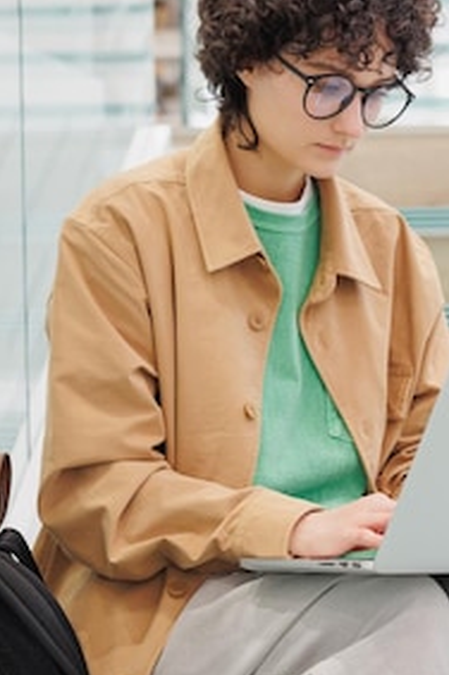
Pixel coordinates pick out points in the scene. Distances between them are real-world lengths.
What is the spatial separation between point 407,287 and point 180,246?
290 millimetres

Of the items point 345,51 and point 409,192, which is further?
point 409,192

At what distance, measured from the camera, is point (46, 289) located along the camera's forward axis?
2.66m

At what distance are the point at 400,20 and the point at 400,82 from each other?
0.06m

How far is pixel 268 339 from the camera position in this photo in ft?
6.24

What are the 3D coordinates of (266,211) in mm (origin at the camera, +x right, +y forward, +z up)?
(41, 1954, 123)

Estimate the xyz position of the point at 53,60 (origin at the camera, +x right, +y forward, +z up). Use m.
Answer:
(-0.23, 2.79, 0.38)

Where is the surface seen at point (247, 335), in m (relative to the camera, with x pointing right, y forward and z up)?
(0.02, 1.88, 0.00)

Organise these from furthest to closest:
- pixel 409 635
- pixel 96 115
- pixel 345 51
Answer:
pixel 96 115
pixel 345 51
pixel 409 635

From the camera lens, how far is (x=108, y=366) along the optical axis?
179 cm

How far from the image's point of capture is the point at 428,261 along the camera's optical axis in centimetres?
208

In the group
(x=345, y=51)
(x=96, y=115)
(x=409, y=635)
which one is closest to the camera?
(x=409, y=635)

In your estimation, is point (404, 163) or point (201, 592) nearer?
point (201, 592)

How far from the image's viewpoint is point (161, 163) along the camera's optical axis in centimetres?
196

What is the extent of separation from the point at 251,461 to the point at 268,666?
0.82 feet

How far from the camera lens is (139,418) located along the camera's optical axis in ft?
5.86

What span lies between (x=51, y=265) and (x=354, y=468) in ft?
2.89

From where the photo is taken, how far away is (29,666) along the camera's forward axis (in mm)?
1692

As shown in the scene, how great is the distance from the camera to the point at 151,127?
339 centimetres

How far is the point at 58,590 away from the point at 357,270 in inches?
16.7

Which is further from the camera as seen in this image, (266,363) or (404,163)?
(404,163)

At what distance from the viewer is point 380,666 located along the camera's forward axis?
5.06 feet

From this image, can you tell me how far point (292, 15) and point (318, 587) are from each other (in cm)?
53
